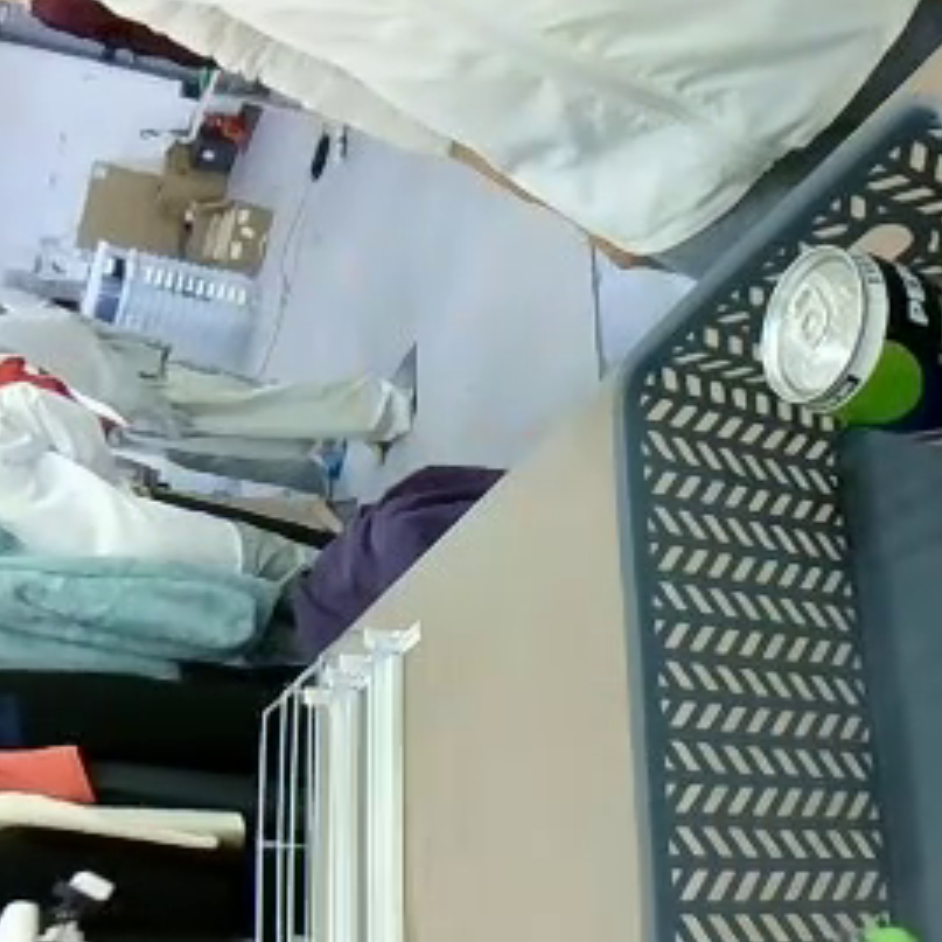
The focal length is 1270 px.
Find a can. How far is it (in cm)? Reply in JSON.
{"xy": [870, 344], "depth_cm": 43.4}
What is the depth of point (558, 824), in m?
0.81
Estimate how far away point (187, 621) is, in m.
2.38
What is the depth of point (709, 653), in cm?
52.0
